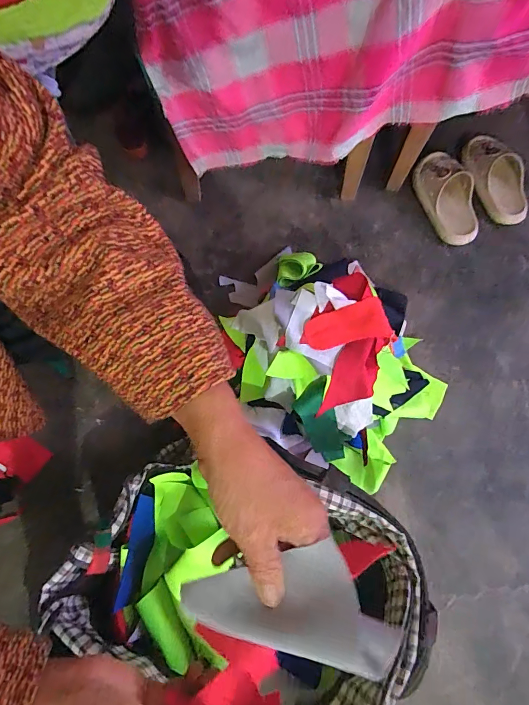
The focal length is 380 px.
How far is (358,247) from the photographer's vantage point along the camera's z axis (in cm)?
86.0

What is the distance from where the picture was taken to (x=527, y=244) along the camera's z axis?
2.821 feet

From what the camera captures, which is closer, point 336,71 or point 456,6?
point 456,6

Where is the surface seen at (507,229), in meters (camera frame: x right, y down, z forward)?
(0.515, -0.256, 0.872)

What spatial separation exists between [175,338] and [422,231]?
2.595 feet

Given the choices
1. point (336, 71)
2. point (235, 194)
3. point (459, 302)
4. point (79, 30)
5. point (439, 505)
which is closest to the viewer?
point (79, 30)

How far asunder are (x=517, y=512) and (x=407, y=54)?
2.362 feet

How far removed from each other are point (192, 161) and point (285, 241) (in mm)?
247

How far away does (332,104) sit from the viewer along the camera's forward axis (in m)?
0.642

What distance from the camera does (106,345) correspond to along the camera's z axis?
24.3cm

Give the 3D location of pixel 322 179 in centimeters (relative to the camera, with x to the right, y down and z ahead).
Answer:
(12.9, -38.8, 91.5)

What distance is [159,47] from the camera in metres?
0.593

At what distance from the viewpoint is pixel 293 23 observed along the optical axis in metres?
0.576

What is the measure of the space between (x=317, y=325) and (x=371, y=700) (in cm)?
47.0

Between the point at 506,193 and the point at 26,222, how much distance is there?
952mm

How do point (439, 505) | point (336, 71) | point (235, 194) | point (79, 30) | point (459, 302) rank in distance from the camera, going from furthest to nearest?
1. point (235, 194)
2. point (459, 302)
3. point (439, 505)
4. point (336, 71)
5. point (79, 30)

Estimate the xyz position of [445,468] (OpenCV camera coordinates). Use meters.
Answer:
(0.326, 0.215, 0.700)

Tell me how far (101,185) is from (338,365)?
16.83 inches

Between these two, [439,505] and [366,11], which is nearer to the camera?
[366,11]

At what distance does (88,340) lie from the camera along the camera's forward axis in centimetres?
24.7

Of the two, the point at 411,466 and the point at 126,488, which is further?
the point at 411,466

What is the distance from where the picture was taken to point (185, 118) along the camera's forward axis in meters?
0.702

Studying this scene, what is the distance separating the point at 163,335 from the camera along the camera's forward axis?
24.0cm
